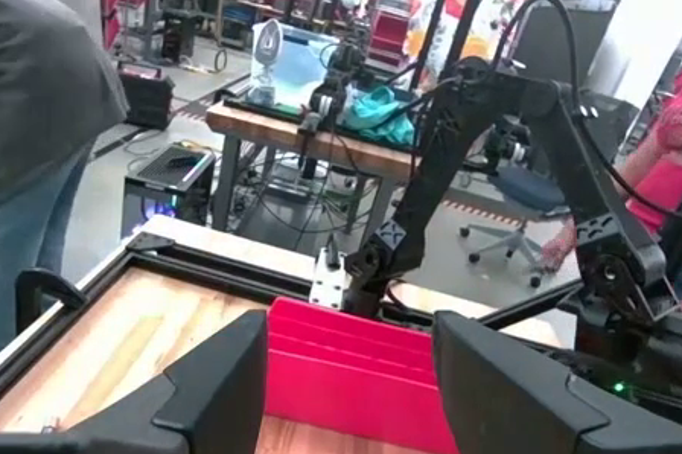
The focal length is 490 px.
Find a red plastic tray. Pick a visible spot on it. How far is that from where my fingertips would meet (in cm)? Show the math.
Where the fingertips would meet: pixel (358, 335), depth ≈ 11.0 cm
Red plastic tray: pixel (372, 399), depth ≈ 54.3 cm
Forward = object depth - fingertip depth = 54.3 - 11.0 = 43.3 cm
Right of the fingertips ≈ 5.6 cm
Down from the fingertips ≈ 14.7 cm
Straight-line distance = sqrt(forward^2 + right^2 + down^2) = sqrt(43.3^2 + 5.6^2 + 14.7^2) = 46.1 cm
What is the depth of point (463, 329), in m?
0.09
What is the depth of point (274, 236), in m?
2.56
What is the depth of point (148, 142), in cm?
379.0
